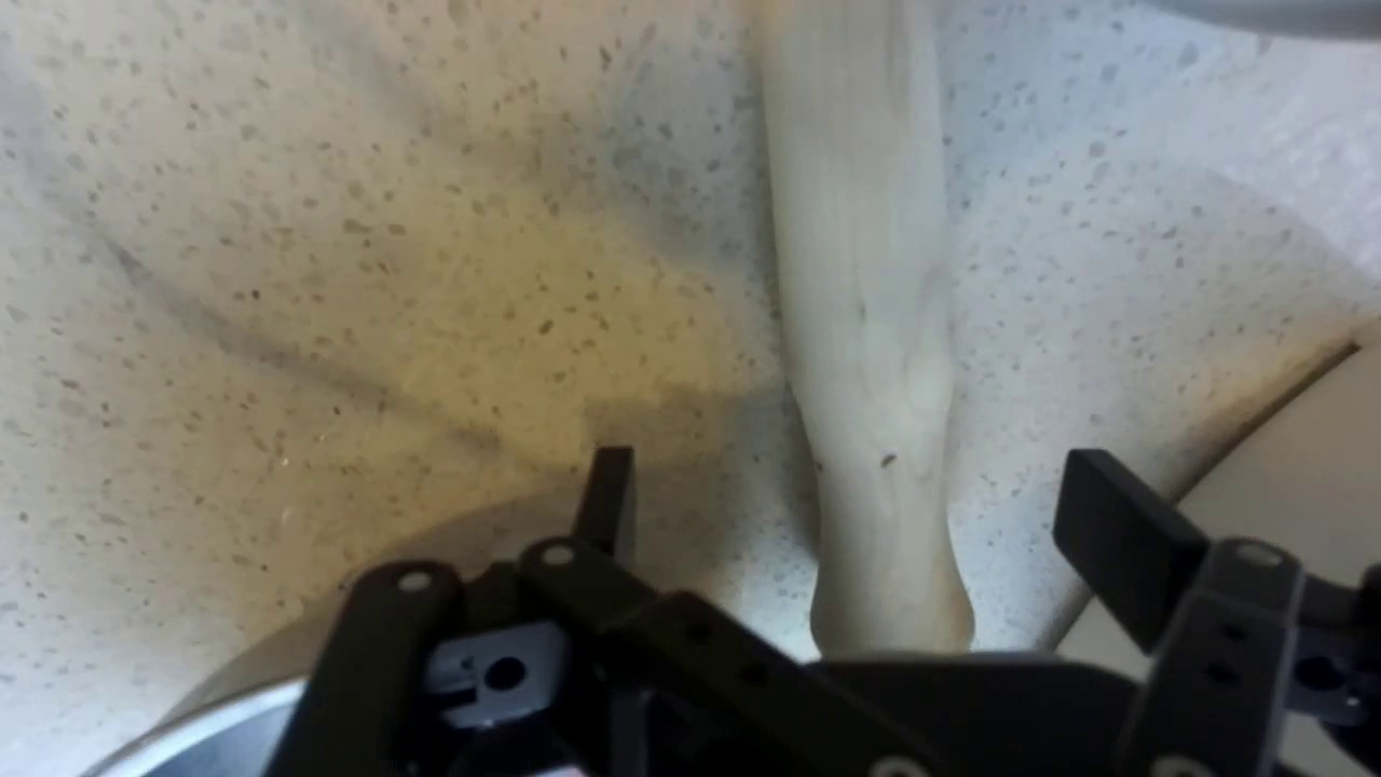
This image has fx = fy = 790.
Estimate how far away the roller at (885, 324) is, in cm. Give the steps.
Real span ~ 3.5 cm
Endpoints: (784, 331), (950, 320)
Span in the image = sqrt((950 - 784)**2 + (331 - 320)**2) = 166 px
Distance = focal length * real span / span in the image = 790 * 3.5 / 166 = 16.7 cm
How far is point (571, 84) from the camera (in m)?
0.170
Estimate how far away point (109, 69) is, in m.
0.152
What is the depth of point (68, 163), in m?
0.157
